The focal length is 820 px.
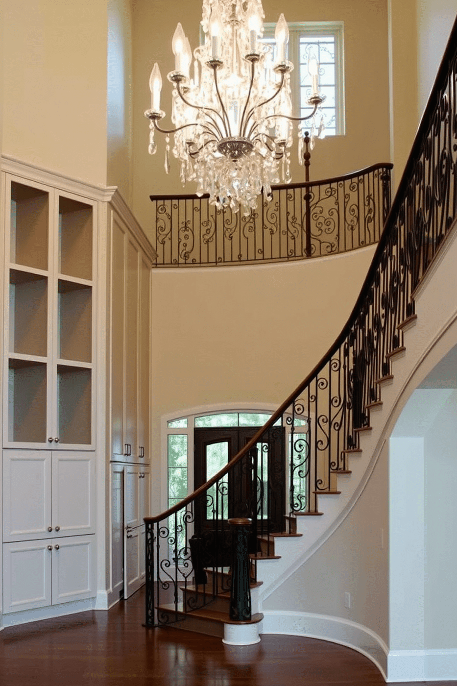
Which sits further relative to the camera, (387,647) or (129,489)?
(129,489)

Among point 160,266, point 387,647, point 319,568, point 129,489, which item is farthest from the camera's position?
point 160,266

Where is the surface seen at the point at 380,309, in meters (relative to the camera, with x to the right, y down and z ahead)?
(1.16, -0.25, 6.22)

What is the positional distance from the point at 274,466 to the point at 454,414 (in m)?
4.10

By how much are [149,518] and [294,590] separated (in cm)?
143

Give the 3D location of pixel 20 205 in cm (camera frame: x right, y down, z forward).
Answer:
(-211, -140, 829)

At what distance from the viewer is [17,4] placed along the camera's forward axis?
27.7 feet

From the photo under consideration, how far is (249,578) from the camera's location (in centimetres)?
697

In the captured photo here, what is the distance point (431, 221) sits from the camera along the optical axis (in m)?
4.64

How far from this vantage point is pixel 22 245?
325 inches

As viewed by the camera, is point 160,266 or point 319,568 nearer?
point 319,568

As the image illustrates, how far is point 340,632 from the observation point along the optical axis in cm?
671

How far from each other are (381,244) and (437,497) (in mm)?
1845

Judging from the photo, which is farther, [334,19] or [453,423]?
[334,19]

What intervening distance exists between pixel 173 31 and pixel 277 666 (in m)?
10.1

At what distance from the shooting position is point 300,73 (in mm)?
12909

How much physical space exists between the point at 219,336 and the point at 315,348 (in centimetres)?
130

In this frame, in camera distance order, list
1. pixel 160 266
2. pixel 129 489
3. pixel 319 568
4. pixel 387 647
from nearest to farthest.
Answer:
pixel 387 647, pixel 319 568, pixel 129 489, pixel 160 266

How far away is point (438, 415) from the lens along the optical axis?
5875mm

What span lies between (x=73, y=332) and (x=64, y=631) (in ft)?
9.79

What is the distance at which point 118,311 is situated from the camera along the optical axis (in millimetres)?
9053

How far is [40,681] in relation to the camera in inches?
221

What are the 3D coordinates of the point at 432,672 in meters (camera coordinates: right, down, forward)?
(1.42, 2.28, 5.67)
